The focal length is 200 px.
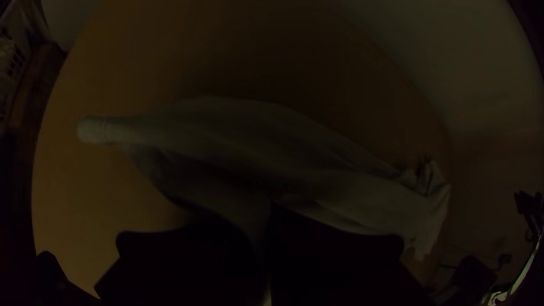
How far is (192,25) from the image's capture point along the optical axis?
0.16 meters

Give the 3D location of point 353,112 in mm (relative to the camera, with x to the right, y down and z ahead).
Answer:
(121, -56, 230)

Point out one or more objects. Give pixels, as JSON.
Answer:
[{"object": "t-shirt", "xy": [238, 130]}]

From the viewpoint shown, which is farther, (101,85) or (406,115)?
(406,115)

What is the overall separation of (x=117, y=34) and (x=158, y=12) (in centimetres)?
4.9

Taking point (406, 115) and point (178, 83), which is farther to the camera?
point (406, 115)

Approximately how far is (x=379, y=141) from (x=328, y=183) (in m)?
0.15

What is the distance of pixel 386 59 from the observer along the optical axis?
0.32 m

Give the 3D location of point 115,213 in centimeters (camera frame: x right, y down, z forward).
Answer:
(-11.1, 4.5, 11.5)

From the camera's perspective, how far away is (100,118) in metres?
0.11

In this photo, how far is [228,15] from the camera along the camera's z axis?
0.568ft

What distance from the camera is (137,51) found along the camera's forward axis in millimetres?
133

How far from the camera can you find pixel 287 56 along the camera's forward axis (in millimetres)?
197

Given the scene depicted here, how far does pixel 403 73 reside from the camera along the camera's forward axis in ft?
1.14

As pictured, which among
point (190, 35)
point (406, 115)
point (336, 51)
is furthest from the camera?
point (406, 115)

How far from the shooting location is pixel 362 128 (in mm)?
234

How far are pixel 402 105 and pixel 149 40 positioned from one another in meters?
0.43

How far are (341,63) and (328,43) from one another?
34 mm
